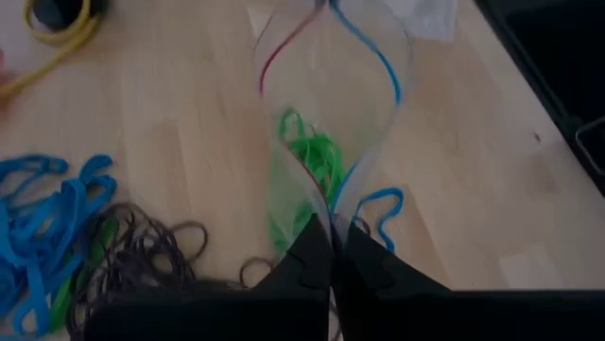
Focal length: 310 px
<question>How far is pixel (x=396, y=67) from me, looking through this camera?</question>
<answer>Roughly 297 mm from the viewpoint.</answer>
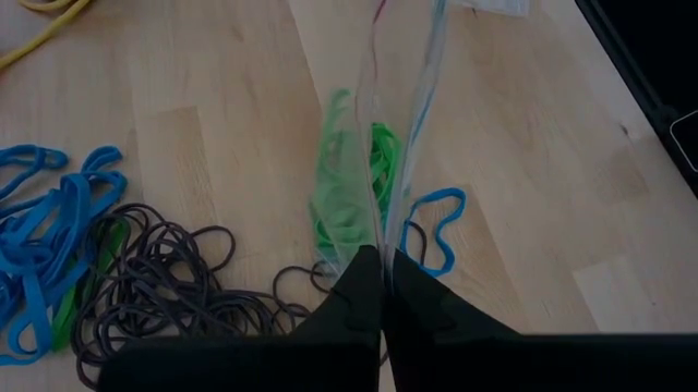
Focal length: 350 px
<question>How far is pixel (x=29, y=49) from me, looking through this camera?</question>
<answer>Roughly 257 mm from the viewpoint.</answer>
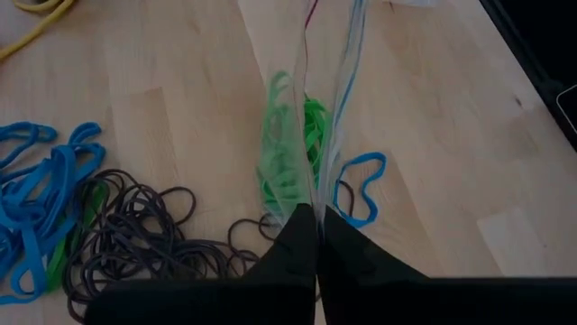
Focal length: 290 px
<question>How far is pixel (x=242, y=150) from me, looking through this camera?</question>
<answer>Roughly 238 mm from the viewpoint.</answer>
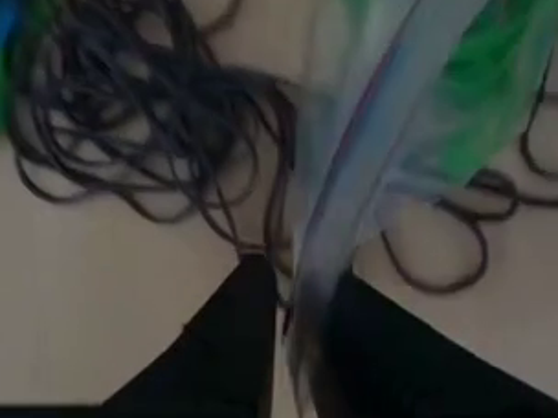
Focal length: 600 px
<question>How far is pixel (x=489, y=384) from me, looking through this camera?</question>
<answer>Roughly 64 mm from the viewpoint.</answer>
